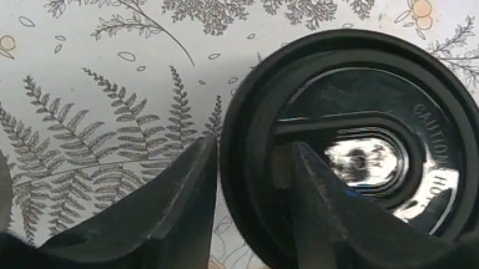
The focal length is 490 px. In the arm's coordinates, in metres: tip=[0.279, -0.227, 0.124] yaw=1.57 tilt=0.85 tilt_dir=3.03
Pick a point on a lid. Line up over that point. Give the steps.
Lid: pixel (394, 123)
Where the gripper would land: (251, 153)
Offset right in the image ≈ 0.043 m
Offset up in the image ≈ 0.009 m
Image right, in the arm's axes = (cos(yaw), sin(yaw)) = (cos(1.57), sin(1.57)) = (0.001, 1.000)
Image up, in the arm's axes = (-sin(yaw), cos(yaw)) = (-1.000, 0.001)
Move = offset right × image right + offset up × image up = 0.043 × (0.001, 1.000) + 0.009 × (-1.000, 0.001) = (-0.009, 0.043) m
Goal = tip + move = (0.279, -0.227) + (-0.009, 0.043) = (0.270, -0.184) m
Distance to move = √((-0.009)² + 0.043²) = 0.044 m
Lined up to begin with (within 0.02 m)? 0.044 ≥ 0.02, so no
